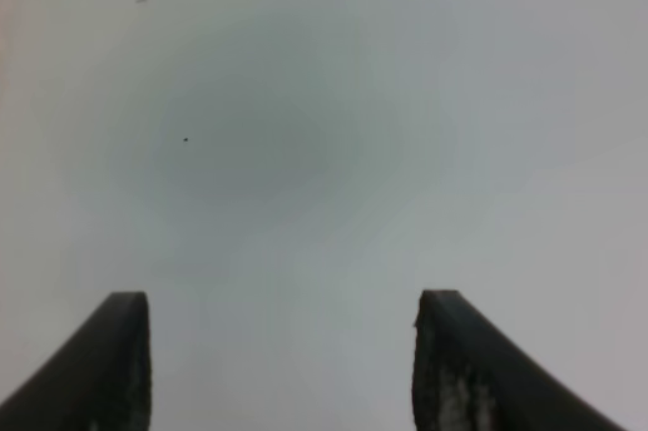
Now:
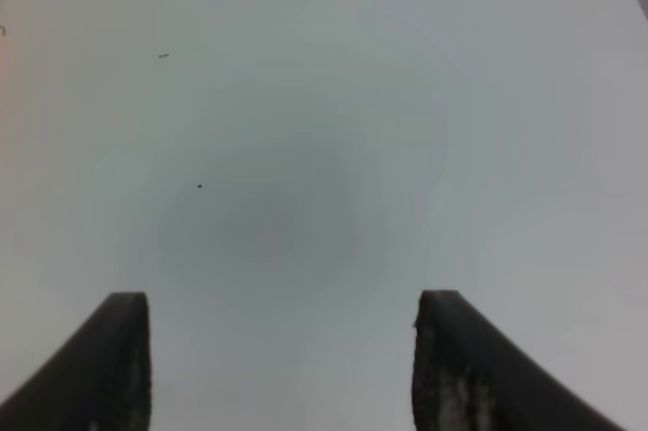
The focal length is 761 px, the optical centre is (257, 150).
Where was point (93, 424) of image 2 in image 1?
on the gripper
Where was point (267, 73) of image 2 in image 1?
[246, 16]
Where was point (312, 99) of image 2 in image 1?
[292, 44]
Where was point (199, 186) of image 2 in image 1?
[185, 140]
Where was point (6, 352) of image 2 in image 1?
[4, 313]
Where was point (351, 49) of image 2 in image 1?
out of view
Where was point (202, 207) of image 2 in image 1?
[186, 161]
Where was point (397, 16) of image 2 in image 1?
out of view
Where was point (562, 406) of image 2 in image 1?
on the gripper
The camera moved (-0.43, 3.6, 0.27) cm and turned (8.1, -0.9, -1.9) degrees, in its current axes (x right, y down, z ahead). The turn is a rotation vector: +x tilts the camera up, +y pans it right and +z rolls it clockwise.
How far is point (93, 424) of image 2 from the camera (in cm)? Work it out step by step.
Same point in image 1: it moves with the camera, so can't triangulate
Depth ≈ 8.6 cm
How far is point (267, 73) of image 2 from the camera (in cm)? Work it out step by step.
Same point in image 1: (246, 16)
Lens distortion: small
Without the rotation = (246, 16) rotated by (-8.1, 0.9, 1.9) degrees = (261, 125)
Parallax in y = 125 - 73 = 52 px
Pixels from centre = 125 - 150 = -25 px
Depth = (focal length × move down - pixels from centre × move ahead) / parallax = (761 × 3.6 - (-25) × 0.27) / 52 = (2739.6 - (-6.75)) / 52 = 2746.35 / 52 = 52.8 cm
